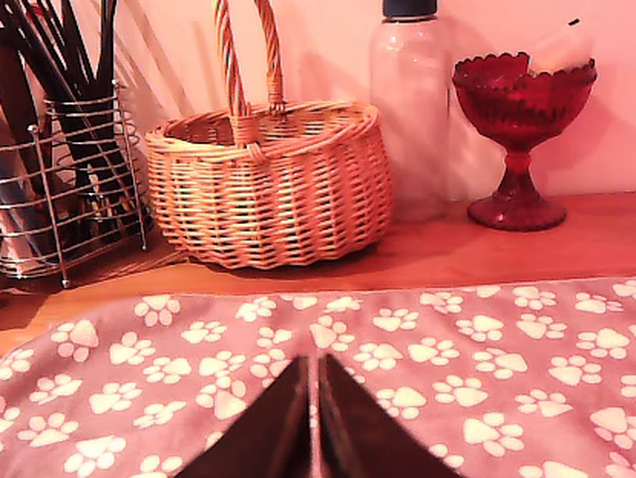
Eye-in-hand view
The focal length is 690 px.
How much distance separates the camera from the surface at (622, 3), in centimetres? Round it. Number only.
64
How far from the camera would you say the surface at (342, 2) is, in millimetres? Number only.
634
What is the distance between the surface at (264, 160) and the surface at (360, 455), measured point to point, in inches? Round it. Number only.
17
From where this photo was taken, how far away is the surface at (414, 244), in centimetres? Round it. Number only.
63
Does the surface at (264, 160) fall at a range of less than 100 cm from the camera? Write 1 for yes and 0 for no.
1
